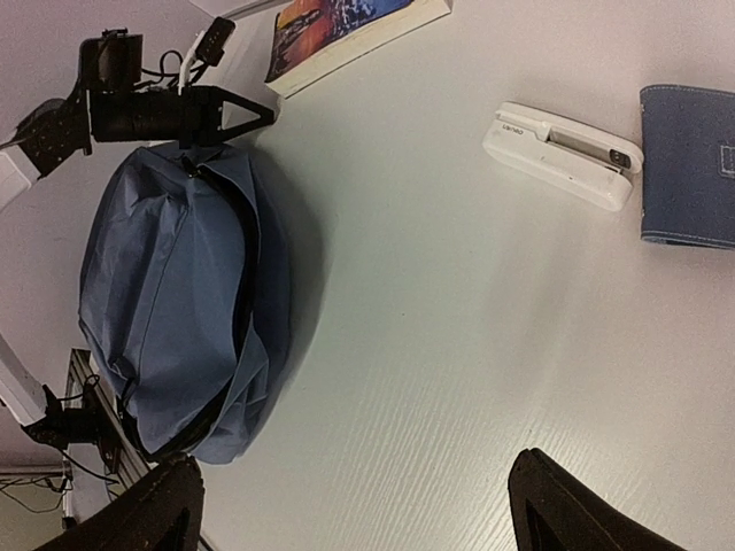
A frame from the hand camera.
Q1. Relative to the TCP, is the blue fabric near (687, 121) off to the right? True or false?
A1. True

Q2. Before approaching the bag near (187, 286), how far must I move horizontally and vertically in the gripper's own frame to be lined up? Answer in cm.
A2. left by 17.4 / down by 8.7

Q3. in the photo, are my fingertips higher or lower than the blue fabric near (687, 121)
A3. Lower

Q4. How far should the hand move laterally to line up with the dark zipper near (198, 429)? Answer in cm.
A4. left by 13.2

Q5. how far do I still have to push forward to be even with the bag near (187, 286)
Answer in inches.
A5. 10.5

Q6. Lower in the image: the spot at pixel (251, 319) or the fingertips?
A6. The fingertips

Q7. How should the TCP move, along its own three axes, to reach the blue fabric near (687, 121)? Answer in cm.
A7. right by 19.8 / up by 9.7 / forward by 13.4

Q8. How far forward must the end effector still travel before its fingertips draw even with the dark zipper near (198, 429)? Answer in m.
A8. 0.140

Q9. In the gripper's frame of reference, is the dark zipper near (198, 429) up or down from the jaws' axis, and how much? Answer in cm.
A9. down by 15.1

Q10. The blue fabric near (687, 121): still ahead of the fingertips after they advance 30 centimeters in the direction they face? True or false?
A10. False

